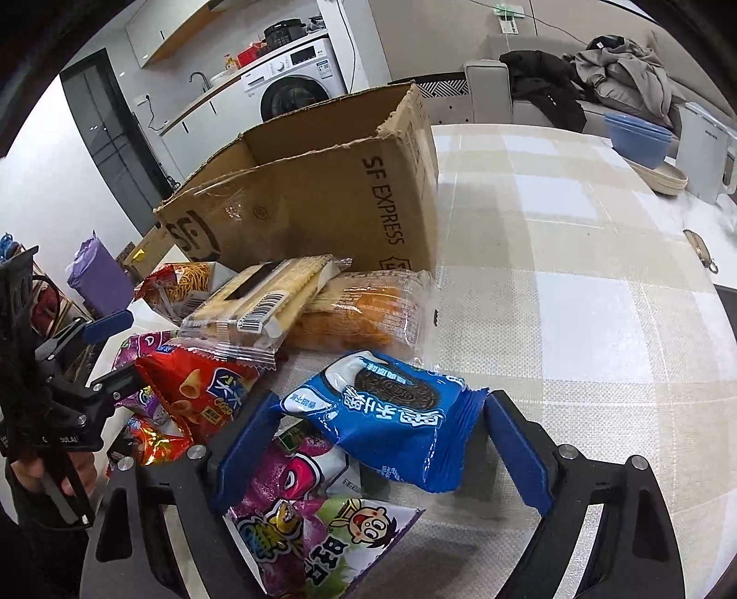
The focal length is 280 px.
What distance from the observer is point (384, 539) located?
0.078 m

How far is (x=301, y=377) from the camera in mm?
177

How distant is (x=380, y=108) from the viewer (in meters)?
0.229

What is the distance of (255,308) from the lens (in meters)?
0.141

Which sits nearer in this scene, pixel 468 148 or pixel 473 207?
pixel 473 207

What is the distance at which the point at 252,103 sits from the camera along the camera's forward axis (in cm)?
144.3

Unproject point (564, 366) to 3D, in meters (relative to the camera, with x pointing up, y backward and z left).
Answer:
(-0.027, -0.137, -0.107)

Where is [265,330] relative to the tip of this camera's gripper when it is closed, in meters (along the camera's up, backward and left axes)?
(0.031, -0.002, 0.058)

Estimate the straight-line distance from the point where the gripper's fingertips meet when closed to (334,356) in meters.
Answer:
0.062

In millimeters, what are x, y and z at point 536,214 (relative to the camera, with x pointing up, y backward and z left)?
(100, -224, -146)

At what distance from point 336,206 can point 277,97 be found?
2.076 m

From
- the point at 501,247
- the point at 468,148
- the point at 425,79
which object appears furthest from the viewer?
the point at 425,79

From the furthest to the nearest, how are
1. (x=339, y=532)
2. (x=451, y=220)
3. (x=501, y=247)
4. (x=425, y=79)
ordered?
1. (x=425, y=79)
2. (x=451, y=220)
3. (x=501, y=247)
4. (x=339, y=532)

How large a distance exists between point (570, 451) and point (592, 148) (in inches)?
19.79

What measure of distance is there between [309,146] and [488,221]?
218 millimetres

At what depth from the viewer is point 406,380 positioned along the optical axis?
112 millimetres

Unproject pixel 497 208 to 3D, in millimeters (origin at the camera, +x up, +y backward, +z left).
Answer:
(107, -239, -111)

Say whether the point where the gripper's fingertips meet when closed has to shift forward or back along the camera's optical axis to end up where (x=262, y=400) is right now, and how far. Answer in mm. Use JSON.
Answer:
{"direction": "back", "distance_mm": 31}

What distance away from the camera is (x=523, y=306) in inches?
6.68

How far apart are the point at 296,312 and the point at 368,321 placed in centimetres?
4.0

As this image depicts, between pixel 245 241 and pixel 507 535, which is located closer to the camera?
pixel 507 535

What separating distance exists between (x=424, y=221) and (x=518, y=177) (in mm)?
207

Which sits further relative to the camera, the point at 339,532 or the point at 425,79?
the point at 425,79

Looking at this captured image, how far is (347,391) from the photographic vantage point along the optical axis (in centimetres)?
10.8

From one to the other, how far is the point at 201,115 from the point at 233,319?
8.362 feet

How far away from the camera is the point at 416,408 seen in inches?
3.93

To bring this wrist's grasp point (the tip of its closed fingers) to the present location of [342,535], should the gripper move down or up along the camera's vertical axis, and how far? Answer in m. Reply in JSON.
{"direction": "down", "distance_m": 0.039}
